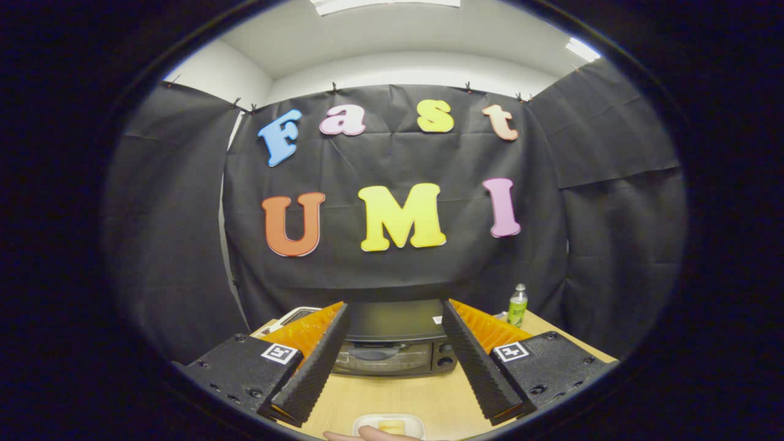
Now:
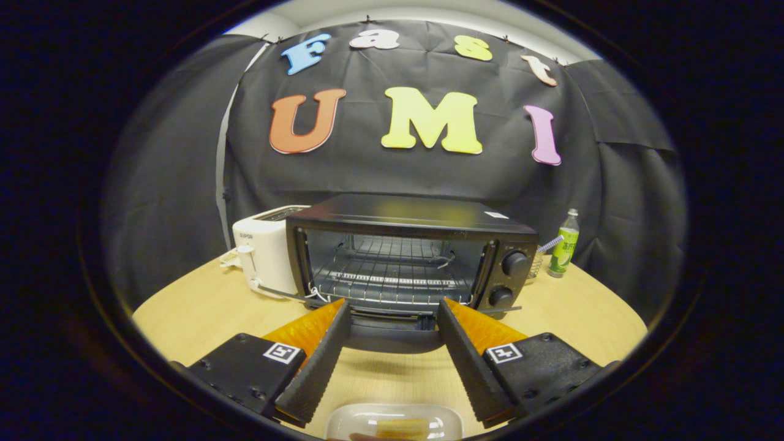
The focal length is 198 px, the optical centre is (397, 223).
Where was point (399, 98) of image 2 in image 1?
[370, 201]
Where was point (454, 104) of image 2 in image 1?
[419, 198]
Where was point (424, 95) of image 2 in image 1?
[392, 193]
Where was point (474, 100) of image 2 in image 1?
[437, 189]
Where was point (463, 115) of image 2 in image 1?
[428, 208]
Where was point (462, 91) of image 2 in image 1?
[425, 180]
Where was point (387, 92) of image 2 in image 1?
[360, 194]
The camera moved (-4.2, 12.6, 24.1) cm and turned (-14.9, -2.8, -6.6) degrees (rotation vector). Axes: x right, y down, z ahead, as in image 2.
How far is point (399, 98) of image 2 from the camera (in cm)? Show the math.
Match in image 1: (370, 201)
Lens distortion: too large to triangulate
Estimated depth ≈ 53.6 cm
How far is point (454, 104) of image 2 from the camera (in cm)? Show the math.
Match in image 1: (419, 198)
Lens distortion: too large to triangulate
Estimated depth ≈ 53.8 cm
